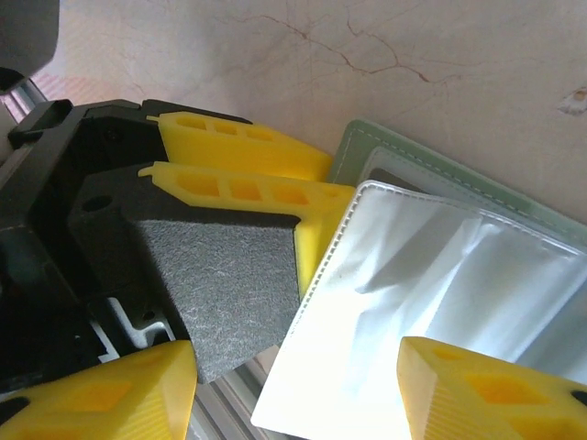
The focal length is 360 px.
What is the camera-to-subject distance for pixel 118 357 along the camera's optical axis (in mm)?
90

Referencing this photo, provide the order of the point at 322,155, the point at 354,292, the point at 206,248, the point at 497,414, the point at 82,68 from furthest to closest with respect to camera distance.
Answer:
the point at 82,68, the point at 322,155, the point at 354,292, the point at 206,248, the point at 497,414

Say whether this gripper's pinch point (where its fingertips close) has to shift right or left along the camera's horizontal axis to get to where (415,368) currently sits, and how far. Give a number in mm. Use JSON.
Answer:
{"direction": "right", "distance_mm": 27}

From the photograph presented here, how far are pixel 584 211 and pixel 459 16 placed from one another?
0.060 meters

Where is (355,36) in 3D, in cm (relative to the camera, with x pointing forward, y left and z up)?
(11.8, -2.2, 6.1)

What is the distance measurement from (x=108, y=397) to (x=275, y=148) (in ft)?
0.278

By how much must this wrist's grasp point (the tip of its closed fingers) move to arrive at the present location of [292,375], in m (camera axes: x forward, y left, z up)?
(0.018, 0.001, -0.012)

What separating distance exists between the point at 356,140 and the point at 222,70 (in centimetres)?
8.3

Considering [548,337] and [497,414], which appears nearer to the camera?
[497,414]

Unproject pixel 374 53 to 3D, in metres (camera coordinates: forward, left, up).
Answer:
(0.115, -0.027, 0.054)

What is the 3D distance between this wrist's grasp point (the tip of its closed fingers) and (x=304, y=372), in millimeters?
21

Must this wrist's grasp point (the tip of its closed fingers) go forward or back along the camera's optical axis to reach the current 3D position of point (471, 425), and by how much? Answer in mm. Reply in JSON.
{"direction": "back", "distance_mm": 37}

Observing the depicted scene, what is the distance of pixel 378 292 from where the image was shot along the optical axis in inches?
3.96

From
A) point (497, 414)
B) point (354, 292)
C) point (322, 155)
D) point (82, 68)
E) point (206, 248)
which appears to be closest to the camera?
point (497, 414)

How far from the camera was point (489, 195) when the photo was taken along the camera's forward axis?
0.320 ft

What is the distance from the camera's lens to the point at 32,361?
7.1cm

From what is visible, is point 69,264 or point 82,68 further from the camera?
point 82,68

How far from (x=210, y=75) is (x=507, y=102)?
13.1 cm

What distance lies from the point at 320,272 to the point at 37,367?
0.210 feet

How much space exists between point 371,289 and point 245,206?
4.3cm

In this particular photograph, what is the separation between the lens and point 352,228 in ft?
0.303

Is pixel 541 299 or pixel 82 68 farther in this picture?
pixel 82 68

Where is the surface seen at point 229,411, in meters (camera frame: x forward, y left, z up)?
(0.219, 0.036, -0.116)

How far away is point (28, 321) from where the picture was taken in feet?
0.252

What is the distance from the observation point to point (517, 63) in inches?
3.52

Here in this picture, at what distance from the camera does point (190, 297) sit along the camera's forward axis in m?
0.083

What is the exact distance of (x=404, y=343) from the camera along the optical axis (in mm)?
87
